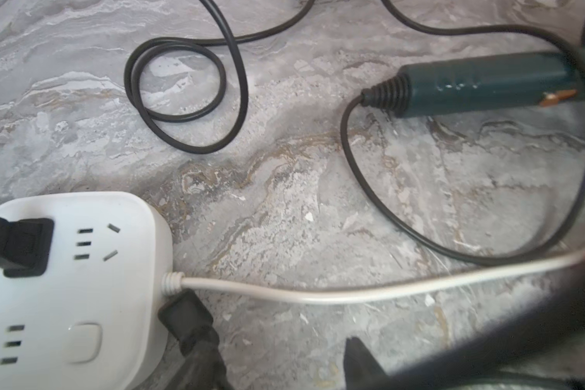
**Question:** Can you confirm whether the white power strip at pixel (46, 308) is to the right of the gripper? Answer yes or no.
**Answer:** no

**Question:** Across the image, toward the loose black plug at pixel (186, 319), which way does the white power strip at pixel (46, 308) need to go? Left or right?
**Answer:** right

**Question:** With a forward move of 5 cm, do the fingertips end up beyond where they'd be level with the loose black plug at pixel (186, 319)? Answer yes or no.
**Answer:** yes

